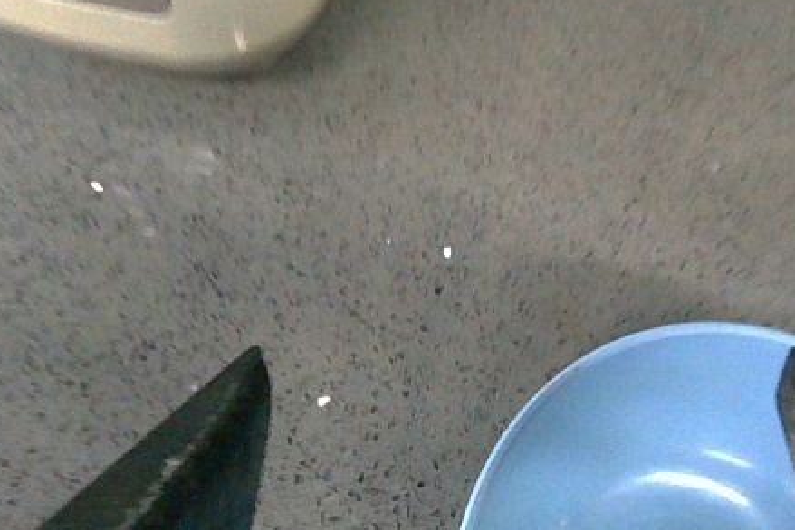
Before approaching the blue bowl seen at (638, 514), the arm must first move 4.3 cm to the right and 10.1 cm down.
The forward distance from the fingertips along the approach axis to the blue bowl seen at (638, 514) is 5.5 cm.
